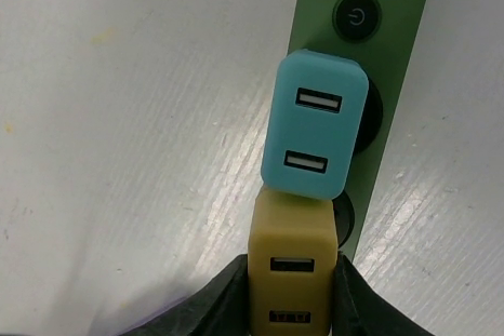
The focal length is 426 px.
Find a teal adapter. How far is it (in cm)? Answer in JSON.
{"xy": [315, 126], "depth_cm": 12.2}
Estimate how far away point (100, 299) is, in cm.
24.1
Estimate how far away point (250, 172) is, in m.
0.21
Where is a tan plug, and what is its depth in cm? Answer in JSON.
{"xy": [294, 248], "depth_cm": 12.6}
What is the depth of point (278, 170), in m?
0.13
